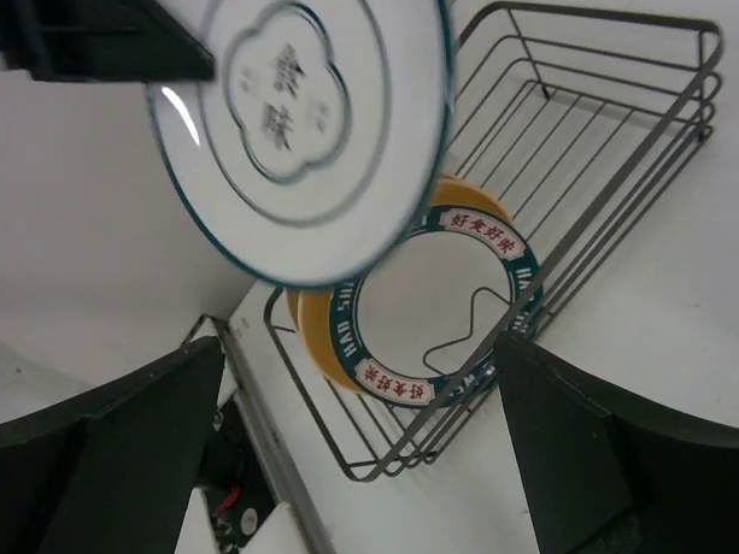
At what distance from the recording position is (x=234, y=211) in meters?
0.238

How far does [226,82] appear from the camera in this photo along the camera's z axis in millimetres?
223

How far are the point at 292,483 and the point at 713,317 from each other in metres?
0.455

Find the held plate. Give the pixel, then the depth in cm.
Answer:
(306, 122), 19.9 cm

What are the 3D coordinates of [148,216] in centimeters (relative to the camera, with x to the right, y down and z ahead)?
(-34.0, -9.4, 73.6)

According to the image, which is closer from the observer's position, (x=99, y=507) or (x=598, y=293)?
(x=99, y=507)

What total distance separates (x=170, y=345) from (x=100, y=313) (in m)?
0.136

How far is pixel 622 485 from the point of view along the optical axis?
72 mm

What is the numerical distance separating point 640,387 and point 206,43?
359 mm

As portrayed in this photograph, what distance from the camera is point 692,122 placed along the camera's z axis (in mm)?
380

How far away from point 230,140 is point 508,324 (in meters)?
0.269

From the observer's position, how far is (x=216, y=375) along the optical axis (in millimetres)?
143

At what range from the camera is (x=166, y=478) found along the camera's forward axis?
109 mm

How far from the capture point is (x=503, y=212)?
0.366 m

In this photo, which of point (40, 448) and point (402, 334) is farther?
point (402, 334)

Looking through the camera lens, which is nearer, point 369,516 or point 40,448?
point 40,448

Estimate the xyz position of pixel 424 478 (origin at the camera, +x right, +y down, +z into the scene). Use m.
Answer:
(0.052, 0.188, 0.439)

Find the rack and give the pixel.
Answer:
(614, 169)

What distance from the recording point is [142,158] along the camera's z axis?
2.274 ft
